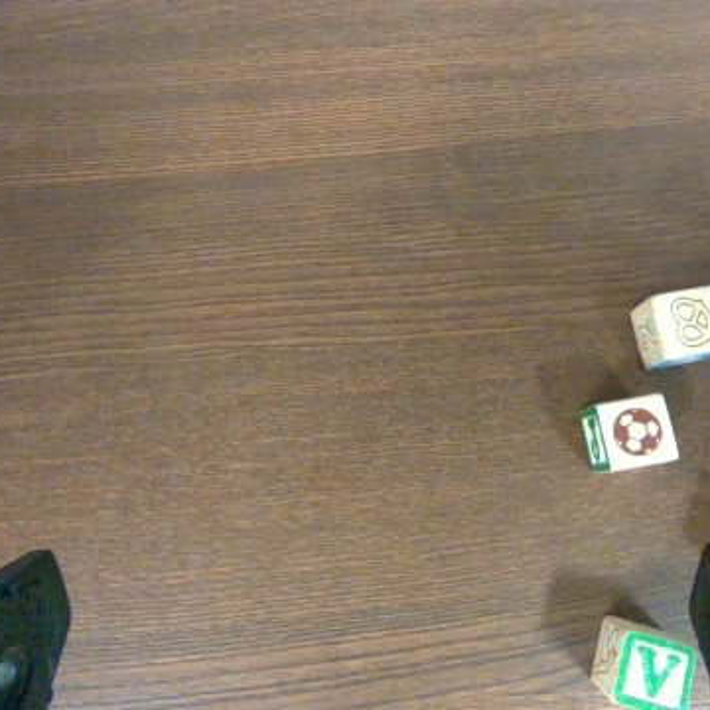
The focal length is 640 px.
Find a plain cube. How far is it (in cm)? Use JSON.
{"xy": [679, 322], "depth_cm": 29.0}
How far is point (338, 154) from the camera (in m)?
0.35
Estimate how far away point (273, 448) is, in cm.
31.5
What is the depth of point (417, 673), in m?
0.29
